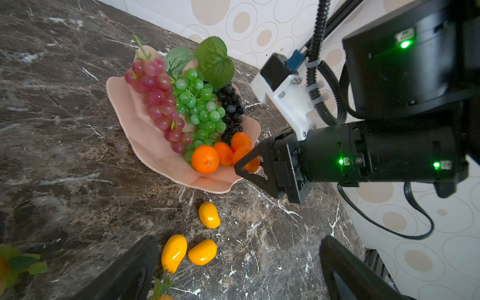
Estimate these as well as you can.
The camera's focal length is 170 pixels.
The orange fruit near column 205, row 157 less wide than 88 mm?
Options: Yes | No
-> Yes
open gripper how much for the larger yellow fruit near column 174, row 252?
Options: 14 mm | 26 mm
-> 26 mm
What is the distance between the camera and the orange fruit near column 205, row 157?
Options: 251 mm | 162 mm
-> 251 mm
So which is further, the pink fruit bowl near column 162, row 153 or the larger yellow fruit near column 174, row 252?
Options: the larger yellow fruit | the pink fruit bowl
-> the pink fruit bowl
